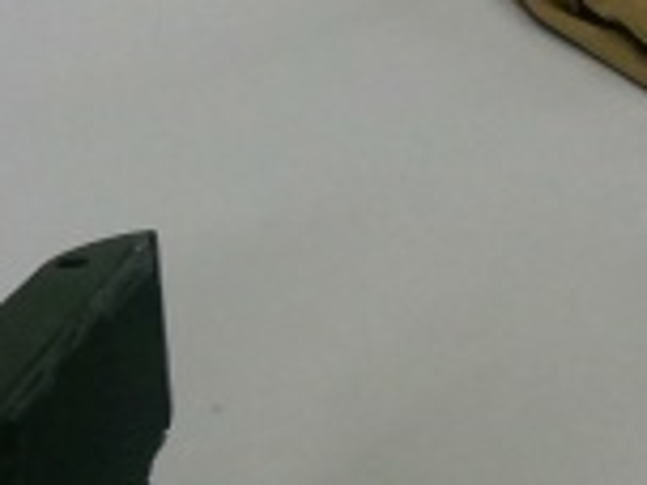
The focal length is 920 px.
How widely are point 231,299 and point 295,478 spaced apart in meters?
0.047

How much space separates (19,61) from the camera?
262 millimetres

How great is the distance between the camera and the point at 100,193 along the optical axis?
234mm

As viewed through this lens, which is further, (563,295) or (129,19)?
(129,19)

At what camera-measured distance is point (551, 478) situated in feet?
0.654

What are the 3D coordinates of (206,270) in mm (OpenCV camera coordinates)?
(-27, 6, 224)

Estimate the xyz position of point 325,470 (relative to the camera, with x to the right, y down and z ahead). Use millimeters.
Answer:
(1, 47, 193)

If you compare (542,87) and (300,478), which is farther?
(542,87)

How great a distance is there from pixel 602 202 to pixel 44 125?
0.507ft

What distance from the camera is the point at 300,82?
27.4cm

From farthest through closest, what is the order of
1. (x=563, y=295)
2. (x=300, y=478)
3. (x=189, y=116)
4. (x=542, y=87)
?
(x=542, y=87)
(x=189, y=116)
(x=563, y=295)
(x=300, y=478)

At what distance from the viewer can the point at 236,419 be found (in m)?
0.199

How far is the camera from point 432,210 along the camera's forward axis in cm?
24.8

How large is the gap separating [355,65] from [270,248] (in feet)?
0.266

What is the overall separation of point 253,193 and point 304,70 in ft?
0.180

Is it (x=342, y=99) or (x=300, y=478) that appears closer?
(x=300, y=478)

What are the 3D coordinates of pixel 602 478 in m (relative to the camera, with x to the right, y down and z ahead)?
(0.062, 0.053, 0.201)

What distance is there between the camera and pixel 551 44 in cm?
30.8

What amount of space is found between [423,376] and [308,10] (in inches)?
5.52

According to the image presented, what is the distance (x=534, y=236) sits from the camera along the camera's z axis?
24.7 centimetres

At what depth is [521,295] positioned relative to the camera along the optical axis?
0.762 feet

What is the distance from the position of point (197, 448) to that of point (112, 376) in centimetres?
11.2

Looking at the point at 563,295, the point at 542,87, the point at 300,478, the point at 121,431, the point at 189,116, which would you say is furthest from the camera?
the point at 542,87
